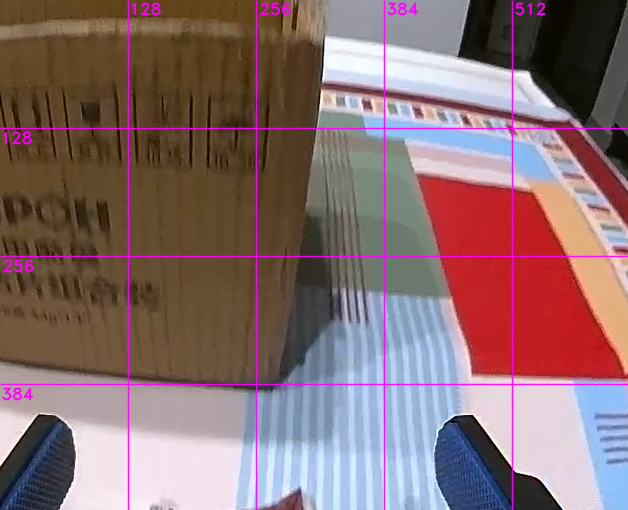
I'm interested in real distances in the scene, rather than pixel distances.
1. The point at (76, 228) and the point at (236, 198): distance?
Roughly 56mm.
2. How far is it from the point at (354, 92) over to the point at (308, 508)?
The distance is about 409mm.
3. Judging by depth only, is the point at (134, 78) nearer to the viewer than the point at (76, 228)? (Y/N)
Y
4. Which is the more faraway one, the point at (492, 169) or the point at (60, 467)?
The point at (492, 169), I'd say.
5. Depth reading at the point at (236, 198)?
Roughly 162mm.
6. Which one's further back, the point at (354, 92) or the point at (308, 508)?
It's the point at (354, 92).
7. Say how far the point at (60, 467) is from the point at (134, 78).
Roughly 102mm.
